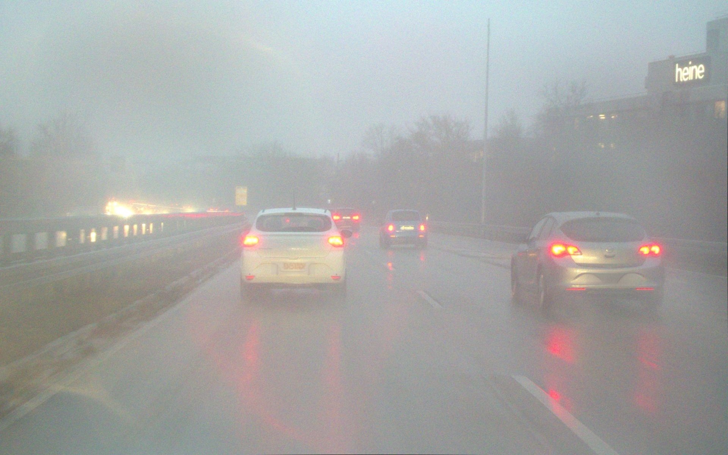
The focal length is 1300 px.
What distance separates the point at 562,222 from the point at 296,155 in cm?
437

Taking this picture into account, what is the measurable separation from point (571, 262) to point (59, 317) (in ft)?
22.6

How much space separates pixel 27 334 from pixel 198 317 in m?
5.71

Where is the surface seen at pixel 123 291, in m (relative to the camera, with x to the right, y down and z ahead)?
(-4.01, 1.14, 21.90)

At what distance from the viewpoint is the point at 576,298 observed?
1783cm

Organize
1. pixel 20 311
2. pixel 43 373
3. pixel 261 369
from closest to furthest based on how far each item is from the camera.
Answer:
pixel 43 373, pixel 20 311, pixel 261 369

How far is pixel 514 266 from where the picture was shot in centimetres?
1798

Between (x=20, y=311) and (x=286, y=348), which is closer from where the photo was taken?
(x=20, y=311)

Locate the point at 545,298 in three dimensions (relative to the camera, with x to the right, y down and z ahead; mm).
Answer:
(2524, 1025, 17853)

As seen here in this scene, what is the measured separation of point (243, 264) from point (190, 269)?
31.7 inches

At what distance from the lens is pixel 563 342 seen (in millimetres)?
17807

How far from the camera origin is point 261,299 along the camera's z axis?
65.1 feet

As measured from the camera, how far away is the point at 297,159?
19.8 m

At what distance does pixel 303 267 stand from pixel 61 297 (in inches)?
142

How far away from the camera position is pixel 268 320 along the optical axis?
64.7 feet

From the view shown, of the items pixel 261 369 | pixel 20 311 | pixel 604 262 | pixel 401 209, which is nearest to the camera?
pixel 20 311

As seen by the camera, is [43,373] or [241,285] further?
[241,285]

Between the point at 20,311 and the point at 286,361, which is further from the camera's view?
the point at 286,361

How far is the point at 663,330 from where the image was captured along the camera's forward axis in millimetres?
17556

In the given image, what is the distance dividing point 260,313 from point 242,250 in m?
0.99

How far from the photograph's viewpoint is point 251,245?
19.7 m

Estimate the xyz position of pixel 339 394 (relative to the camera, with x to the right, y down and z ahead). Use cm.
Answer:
(-33, 258, 1969)

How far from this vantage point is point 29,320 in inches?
610
